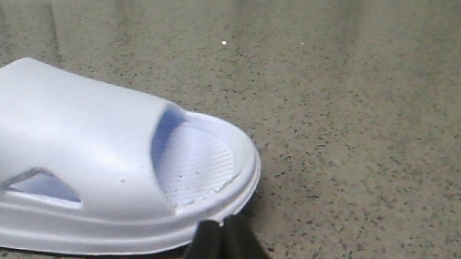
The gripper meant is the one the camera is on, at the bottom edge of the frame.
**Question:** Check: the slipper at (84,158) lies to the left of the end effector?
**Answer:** Yes.

